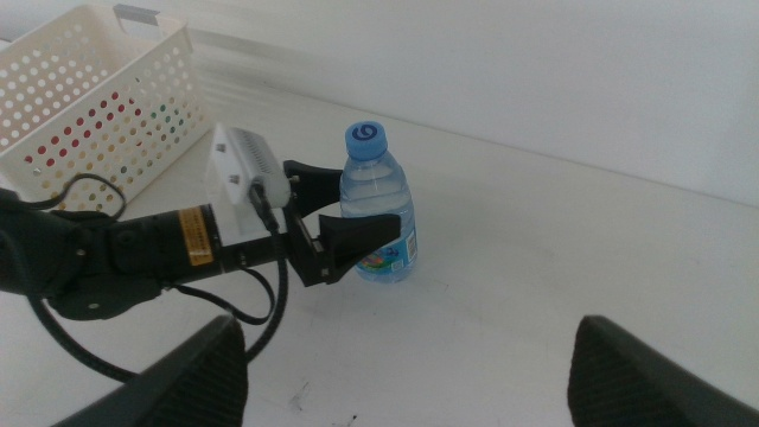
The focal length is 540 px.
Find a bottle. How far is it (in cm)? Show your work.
Location: (375, 193)
Edges: (342, 210), (410, 194)
Size in pixels = sqrt((410 - 342)^2 + (210 - 194)^2) = 70 px
Actual size ≈ 5.7 cm
Distance = focal length * actual size / size in pixels = 540 * 5.7 / 70 = 44.0 cm
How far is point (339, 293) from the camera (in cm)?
51.5
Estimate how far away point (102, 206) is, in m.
0.58
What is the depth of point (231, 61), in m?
0.79
